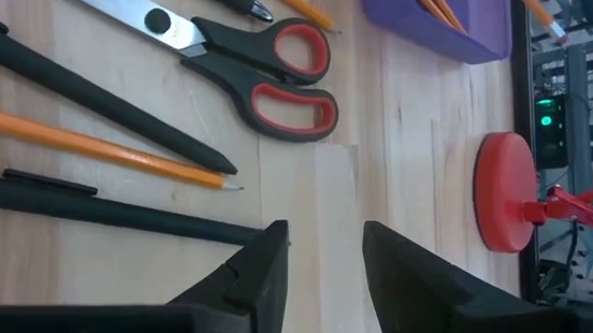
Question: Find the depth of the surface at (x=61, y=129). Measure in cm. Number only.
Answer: 13.1

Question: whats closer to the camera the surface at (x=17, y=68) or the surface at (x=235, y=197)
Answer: surface at (x=17, y=68)

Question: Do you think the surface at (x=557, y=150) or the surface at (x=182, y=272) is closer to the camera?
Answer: surface at (x=182, y=272)

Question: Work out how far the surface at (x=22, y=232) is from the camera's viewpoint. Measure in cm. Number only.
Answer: 12.4

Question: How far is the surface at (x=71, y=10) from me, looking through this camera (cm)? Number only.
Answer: 13.8

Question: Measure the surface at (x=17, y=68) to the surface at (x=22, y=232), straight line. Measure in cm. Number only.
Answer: 5.8

